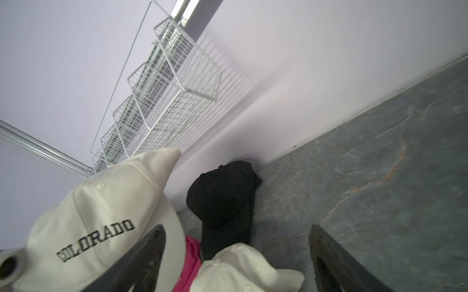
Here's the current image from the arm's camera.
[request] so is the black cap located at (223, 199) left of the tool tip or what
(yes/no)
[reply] Yes.
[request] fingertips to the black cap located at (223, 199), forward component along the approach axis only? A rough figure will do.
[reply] 24 centimeters.
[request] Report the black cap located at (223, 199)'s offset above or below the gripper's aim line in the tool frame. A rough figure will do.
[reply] Down: 21 centimeters.
